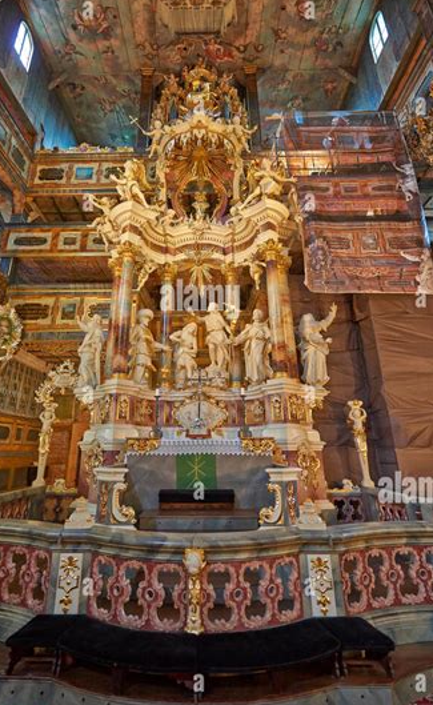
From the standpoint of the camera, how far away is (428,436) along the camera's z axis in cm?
932

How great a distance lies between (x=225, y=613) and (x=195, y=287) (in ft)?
26.2

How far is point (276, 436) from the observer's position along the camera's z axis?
26.7ft

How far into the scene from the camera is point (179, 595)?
13.3 ft

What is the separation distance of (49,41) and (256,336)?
1436 centimetres

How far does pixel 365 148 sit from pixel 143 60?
1007 cm

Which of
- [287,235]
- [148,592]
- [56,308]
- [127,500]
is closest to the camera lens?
[148,592]

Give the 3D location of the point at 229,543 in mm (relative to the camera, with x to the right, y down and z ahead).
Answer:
(123, 1936, 4042)

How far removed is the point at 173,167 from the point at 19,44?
7.45 metres

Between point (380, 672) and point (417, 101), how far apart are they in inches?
510

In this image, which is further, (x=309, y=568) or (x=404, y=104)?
(x=404, y=104)

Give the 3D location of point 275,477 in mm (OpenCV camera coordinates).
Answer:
(1128, 2439, 7750)

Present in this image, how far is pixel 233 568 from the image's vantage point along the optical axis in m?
4.07

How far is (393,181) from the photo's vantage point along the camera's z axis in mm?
10881

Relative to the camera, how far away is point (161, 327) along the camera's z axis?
10526 millimetres

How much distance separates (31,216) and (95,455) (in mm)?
9921

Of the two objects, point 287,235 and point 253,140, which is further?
point 253,140

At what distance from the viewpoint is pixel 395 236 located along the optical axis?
10128mm

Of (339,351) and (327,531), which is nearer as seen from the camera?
(327,531)

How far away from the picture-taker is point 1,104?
11266mm

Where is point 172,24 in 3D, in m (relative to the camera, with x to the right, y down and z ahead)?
(-1.72, -12.69, 14.13)

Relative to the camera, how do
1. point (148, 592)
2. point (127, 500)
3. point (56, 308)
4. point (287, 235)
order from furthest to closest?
point (56, 308), point (287, 235), point (127, 500), point (148, 592)

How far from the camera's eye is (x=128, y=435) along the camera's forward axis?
8.10 m
